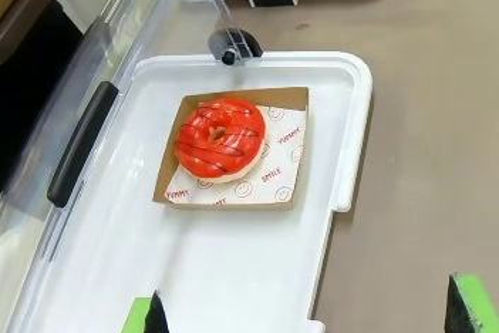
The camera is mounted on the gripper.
Q1. Before I do anything, I need to know how wide the red-iced donut seen at (219, 140) is.
A1. Roughly 8.7 cm.

